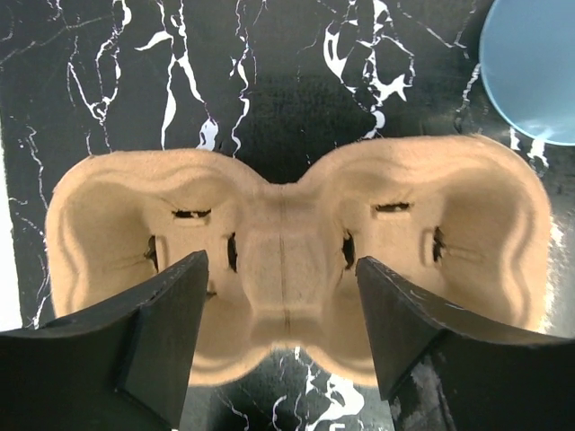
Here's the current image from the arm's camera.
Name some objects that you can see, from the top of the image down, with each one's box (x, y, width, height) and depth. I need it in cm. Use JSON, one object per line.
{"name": "light blue plate", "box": [479, 0, 96, 145], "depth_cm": 19.0}
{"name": "brown cardboard seedling tray", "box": [47, 136, 503, 249], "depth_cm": 16.0}

